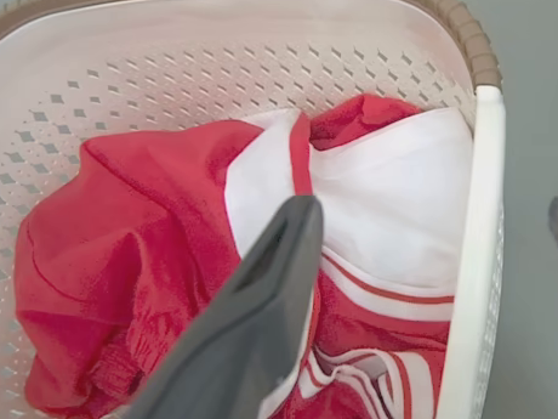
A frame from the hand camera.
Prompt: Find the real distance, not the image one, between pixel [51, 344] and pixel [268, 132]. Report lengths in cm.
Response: Around 14.2 cm.

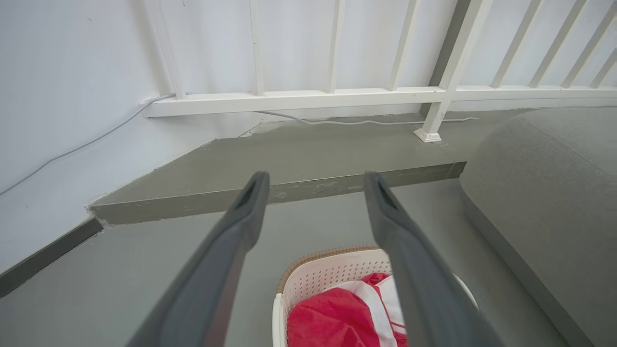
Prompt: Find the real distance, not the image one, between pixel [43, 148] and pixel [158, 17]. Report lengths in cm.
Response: Around 34.0 cm.

